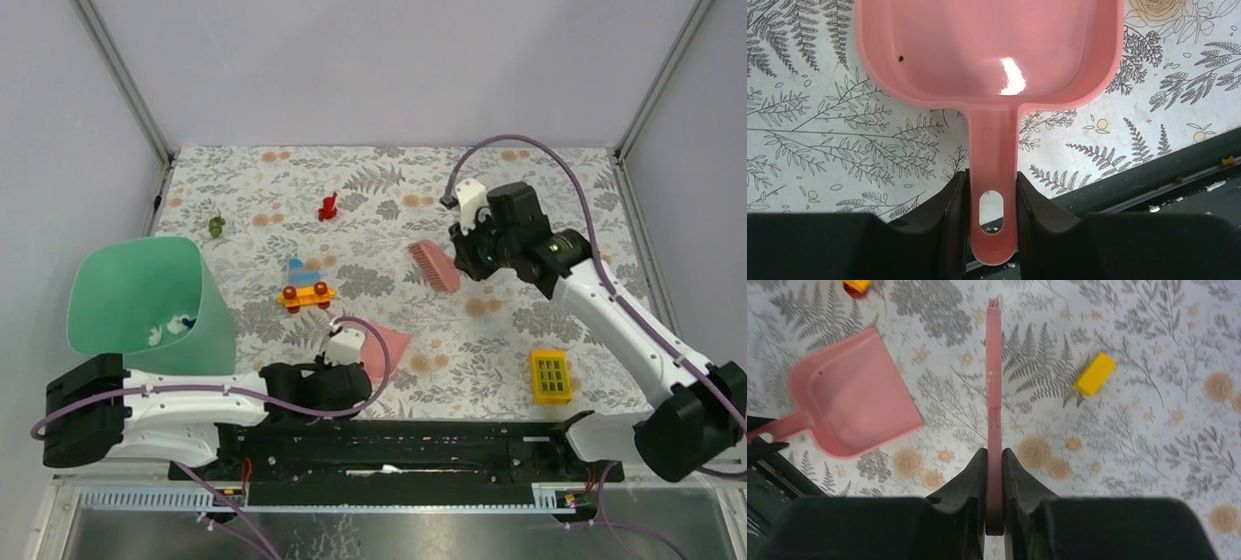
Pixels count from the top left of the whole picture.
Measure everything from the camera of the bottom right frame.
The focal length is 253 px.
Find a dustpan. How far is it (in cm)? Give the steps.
Position in the image: (852, 402)
Endpoints: (802, 359), (846, 457)
Size in pixels = sqrt((846 - 802)**2 + (457 - 359)**2) = 107 px
Actual size ~ 14.0 cm
Distance from the camera = focal length * actual size / size in pixels = 253 * 14.0 / 107 = 33.1 cm
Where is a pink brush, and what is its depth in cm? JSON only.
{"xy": [994, 384], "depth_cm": 15.6}
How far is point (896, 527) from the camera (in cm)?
3.1
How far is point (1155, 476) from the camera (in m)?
0.342
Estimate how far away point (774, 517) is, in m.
0.345
